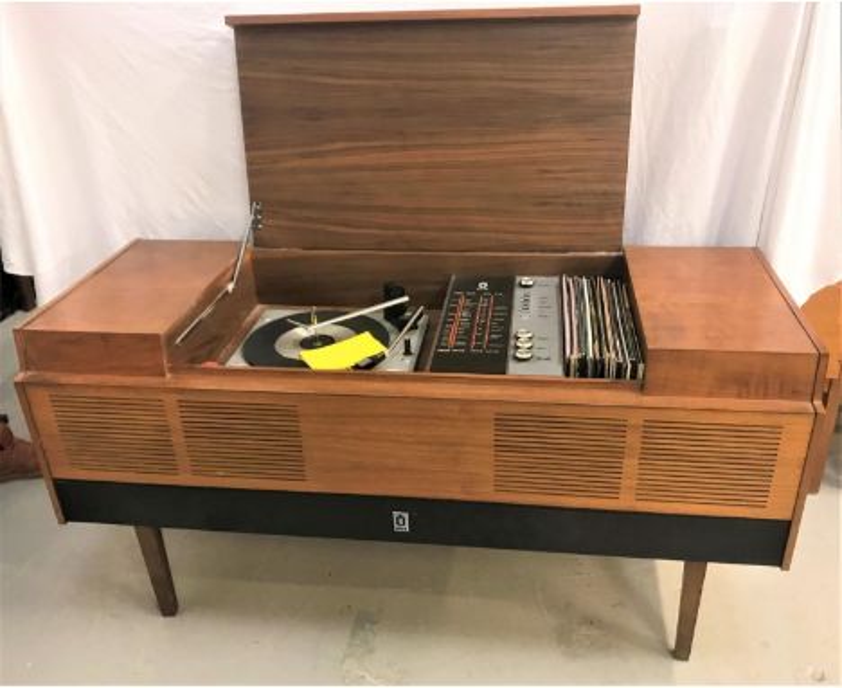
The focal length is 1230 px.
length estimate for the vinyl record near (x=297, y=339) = 0.27 m
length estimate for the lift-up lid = 0.75 m
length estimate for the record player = 1.47 m
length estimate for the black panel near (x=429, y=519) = 1.29 m
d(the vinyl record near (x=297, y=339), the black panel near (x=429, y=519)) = 0.46 m
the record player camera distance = 2.22 m
